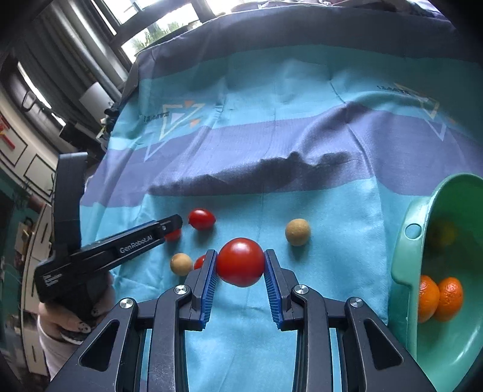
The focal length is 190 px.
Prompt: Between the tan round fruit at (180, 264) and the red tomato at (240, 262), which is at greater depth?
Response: The tan round fruit

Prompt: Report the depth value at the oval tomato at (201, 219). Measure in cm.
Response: Roughly 21.1 centimetres

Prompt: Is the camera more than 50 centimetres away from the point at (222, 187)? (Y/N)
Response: N

